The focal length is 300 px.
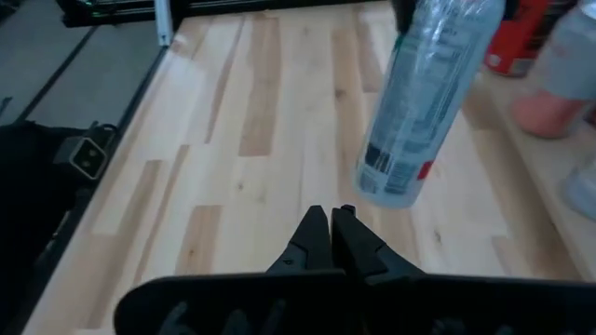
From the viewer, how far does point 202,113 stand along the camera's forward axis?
0.470m

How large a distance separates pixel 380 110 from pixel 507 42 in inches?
9.79

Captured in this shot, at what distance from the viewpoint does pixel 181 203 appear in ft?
1.236

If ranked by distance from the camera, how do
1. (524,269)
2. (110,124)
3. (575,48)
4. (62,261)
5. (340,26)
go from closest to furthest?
1. (575,48)
2. (524,269)
3. (62,261)
4. (110,124)
5. (340,26)

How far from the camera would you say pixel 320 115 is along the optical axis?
1.452 ft

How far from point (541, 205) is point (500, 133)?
107mm

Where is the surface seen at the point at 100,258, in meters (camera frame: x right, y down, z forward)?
(-0.234, 0.103, 0.346)

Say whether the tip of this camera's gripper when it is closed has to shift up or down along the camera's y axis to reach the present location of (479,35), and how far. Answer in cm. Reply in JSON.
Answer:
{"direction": "up", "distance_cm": 10.0}

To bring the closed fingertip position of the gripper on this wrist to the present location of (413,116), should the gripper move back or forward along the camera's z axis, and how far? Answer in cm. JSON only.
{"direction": "forward", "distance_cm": 9.8}

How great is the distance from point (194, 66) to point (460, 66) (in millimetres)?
486

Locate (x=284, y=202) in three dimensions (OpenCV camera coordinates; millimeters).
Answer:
(-21, 40, 363)

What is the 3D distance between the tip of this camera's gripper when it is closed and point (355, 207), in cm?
24.1

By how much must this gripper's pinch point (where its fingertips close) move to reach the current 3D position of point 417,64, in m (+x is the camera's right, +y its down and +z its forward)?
(0.064, -0.086, 0.085)

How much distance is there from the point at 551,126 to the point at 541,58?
71 millimetres

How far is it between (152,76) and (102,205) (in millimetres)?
268

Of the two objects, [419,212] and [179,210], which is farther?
[179,210]

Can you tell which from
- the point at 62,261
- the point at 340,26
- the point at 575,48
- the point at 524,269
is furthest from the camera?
the point at 340,26

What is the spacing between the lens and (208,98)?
0.492 meters

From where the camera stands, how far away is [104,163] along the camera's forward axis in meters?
0.414

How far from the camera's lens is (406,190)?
238 mm

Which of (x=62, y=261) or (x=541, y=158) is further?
(x=62, y=261)

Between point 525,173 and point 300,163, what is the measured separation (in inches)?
10.57

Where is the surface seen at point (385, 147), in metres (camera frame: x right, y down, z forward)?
(0.062, -0.016, 0.224)

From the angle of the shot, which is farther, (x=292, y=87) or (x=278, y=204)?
(x=292, y=87)

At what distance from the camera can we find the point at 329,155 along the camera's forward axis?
0.397 metres

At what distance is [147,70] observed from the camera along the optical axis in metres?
0.566

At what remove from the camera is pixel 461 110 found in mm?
422
